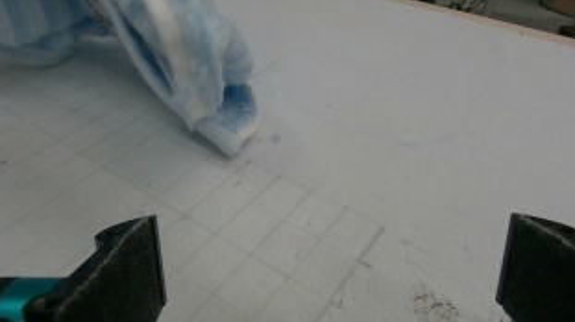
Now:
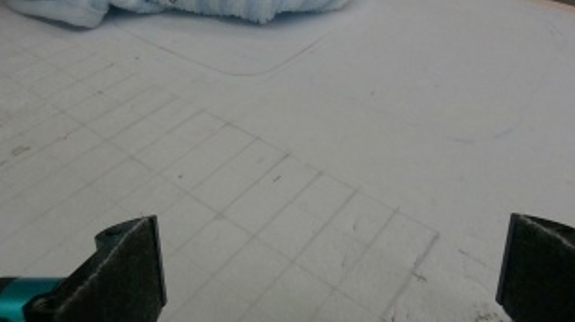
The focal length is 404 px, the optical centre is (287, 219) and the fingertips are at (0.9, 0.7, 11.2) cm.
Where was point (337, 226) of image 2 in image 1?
[292, 223]
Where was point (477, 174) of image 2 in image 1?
[421, 174]
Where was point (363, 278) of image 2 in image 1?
[314, 267]
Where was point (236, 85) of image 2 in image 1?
[202, 101]
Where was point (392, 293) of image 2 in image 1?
[340, 279]
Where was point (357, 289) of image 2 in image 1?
[309, 277]
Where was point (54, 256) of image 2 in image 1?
[30, 258]
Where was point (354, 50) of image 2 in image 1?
[312, 68]
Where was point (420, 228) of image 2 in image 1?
[367, 222]
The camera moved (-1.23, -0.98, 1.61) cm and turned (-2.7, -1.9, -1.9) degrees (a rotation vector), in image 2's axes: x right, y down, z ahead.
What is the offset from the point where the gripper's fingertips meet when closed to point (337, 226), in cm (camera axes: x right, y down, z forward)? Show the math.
Match in image 1: (292, 223)
Lens distortion: small
Corrected for the turn = (292, 223) rotated by (2.7, 1.9, 1.9) degrees = (306, 204)
Disparity in x = 306 - 337 = -31 px
Pixels from centre = 306 - 287 = 19 px
Depth = (focal length · move right - pixels from centre · move ahead) / disparity = (404 · (-1.23) - 19 · 1.61) / (-31) = (-496.92 - 30.59) / (-31) = -527.51 / (-31) = 17.0 cm
Right of the camera = (x - centre x) · depth / focal length = (337 - 287) · 17.0 / 404 = 2.1 cm
Down from the camera = (y - centre y) · depth / focal length = (226 - 219) · 17.0 / 404 = 0.3 cm
From the fingertips = (right, down, depth) - fingertips = (2.1, 0.3, 17.0) - (0.9, 0.7, 11.2) = (1.2, -0.4, 5.8) cm
Between the fingers? no
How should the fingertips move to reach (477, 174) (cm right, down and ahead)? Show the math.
Match in image 1: (421, 174)
Lens distortion: small
Corrected for the turn = (421, 174) rotated by (2.7, 1.9, 1.9) degrees = (439, 159)
Disparity in x = 439 - 477 = -38 px
Pixels from centre = 439 - 287 = 152 px
Depth = (focal length · move right - pixels from centre · move ahead) / disparity = (404 · (-1.23) - 152 · 1.61) / (-38) = (-496.92 - 244.72) / (-38) = -741.64 / (-38) = 19.5 cm
Right of the camera = (x - centre x) · depth / focal length = (477 - 287) · 19.5 / 404 = 9.2 cm
Down from the camera = (y - centre y) · depth / focal length = (174 - 219) · 19.5 / 404 = -2.2 cm
From the fingertips = (right, down, depth) - fingertips = (9.2, -2.2, 19.5) - (0.9, 0.7, 11.2) = (8.3, -2.9, 8.3) cm
Between the fingers? no
